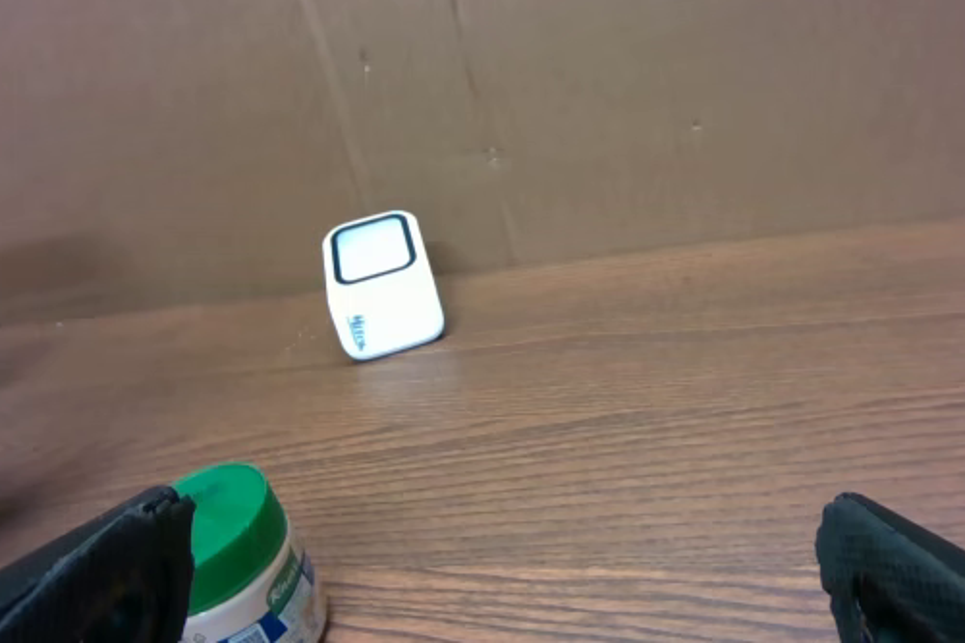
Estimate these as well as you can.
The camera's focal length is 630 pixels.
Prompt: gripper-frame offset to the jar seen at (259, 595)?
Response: 0.108 m to the left; 0.147 m down; 0.107 m forward

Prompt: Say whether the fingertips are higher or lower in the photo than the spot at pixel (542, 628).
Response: higher

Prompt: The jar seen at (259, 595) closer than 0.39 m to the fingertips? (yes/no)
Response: yes

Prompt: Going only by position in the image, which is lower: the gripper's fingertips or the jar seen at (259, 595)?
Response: the jar seen at (259, 595)

